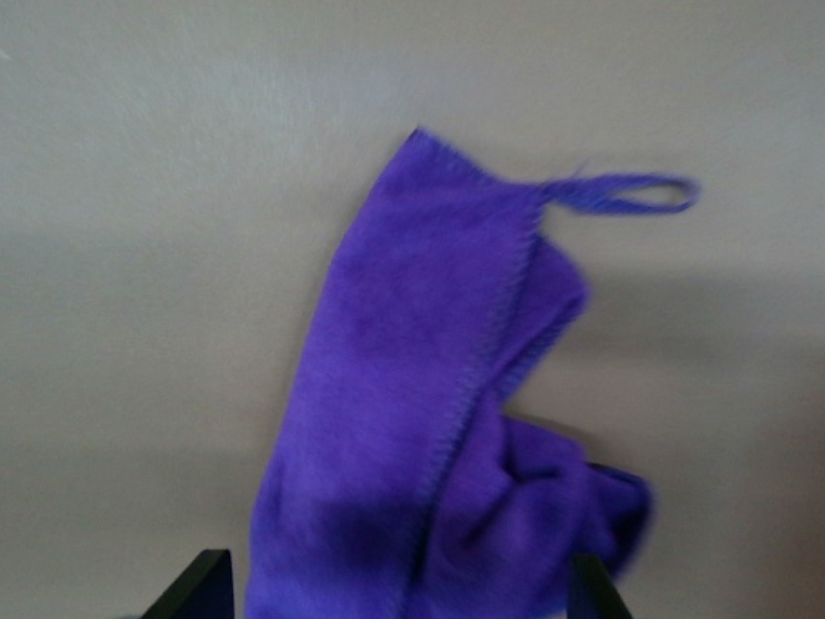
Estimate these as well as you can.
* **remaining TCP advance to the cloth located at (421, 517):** 0.8 in
